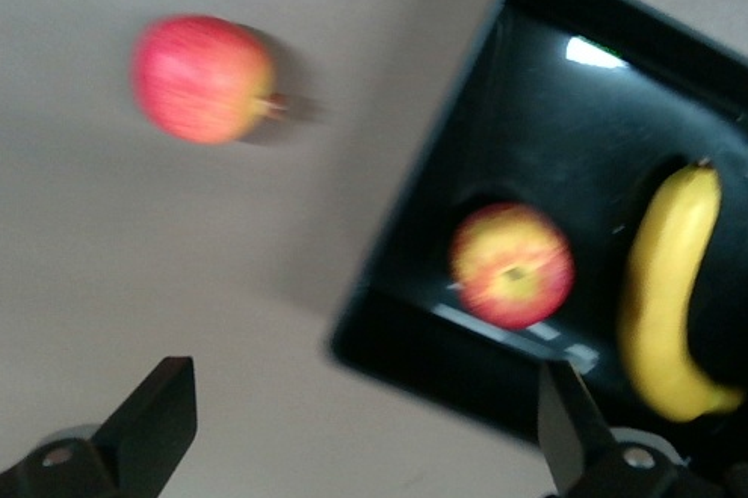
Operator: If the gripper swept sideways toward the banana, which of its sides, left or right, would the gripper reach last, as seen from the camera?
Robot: right
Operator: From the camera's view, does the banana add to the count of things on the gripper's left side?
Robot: no
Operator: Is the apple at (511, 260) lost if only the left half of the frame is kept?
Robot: yes
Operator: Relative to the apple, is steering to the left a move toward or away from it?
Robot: away from
